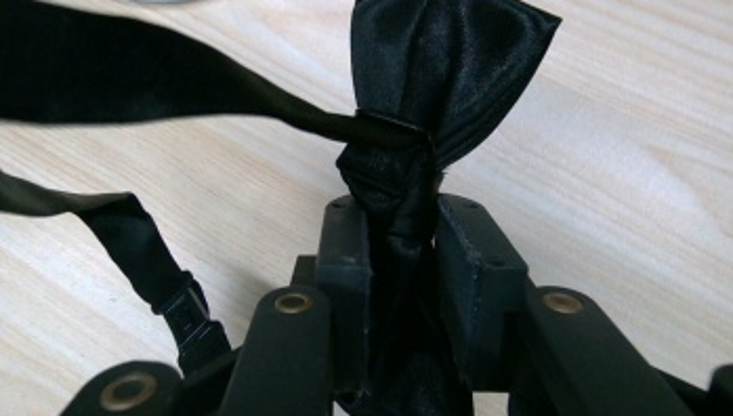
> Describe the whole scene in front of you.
My black gripper jaws are closed around part of a black satin bow tie, with one end of the bow sticking up beyond them. Its black strap extends off to the left, and a strap with a black plastic clip lies at the lower left. Everything is above or on a pale surface with a wood-grain pattern.
> Can you tell how far the point at (x=614, y=133) is from the camera (inches)?
6.5
> How distant is the point seen at (x=183, y=316) from the point at (x=208, y=40) (inches)?
4.6
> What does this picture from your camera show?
It shows a black satin bow tie held between my two black gripper fingers over a light wood-grain surface.
> Give the depth of the point seen at (x=183, y=316) relative to the camera. [inches]
5.3
> When you look at this photo, can you tell me which of the two, the point at (x=557, y=269) or the point at (x=127, y=129), is positioned farther away from the camera that took it?
point at (x=127, y=129)
